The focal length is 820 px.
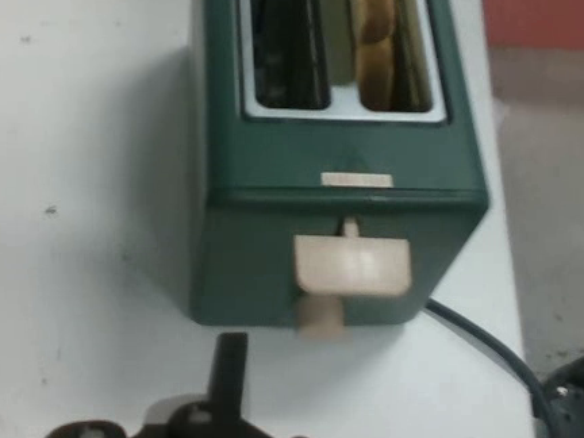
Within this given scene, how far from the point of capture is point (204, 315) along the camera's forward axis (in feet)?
1.50

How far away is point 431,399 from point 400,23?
0.697ft

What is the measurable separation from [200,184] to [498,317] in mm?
232

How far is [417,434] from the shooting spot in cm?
46.1

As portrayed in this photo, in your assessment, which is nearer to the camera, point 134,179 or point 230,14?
point 230,14

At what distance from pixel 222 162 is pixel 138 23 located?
0.905 feet

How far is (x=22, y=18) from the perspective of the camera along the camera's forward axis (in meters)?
0.57

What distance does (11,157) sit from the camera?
1.696 feet

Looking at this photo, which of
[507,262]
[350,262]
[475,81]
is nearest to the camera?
[350,262]

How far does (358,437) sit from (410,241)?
134mm

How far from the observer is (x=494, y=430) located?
0.47 m

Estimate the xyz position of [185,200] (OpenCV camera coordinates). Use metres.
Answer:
(-0.067, -0.012, 0.518)

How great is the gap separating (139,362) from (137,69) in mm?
212

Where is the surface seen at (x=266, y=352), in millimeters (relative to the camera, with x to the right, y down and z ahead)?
(-14, 77, 472)

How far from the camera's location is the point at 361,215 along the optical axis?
356 millimetres

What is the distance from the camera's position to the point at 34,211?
500mm

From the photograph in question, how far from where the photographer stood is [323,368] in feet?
1.55

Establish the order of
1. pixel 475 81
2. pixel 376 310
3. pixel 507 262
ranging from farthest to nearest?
pixel 475 81 → pixel 507 262 → pixel 376 310

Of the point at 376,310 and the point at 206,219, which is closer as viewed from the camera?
the point at 206,219

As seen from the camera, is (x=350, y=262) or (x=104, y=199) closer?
(x=350, y=262)

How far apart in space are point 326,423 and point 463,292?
123 mm

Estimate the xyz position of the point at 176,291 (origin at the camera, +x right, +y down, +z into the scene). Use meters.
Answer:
(-0.069, 0.043, 0.487)

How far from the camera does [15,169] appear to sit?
1.683ft
